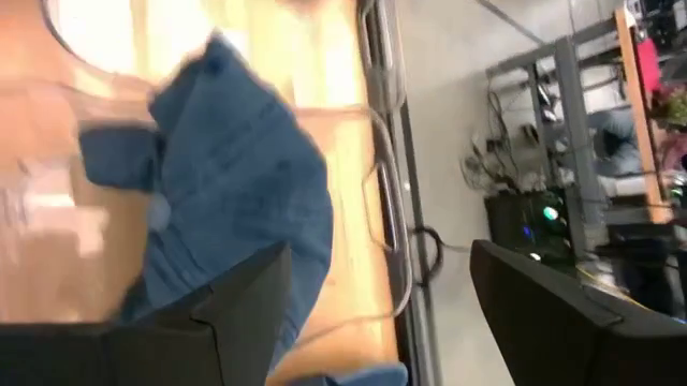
(1) For alignment with the blue cloth at x=228, y=162, would you move the gripper left or right?
Solution: left
(2) How far to go forward till I'm level with the blue cloth at x=228, y=162? No need to be exact.
Solution: 118 mm
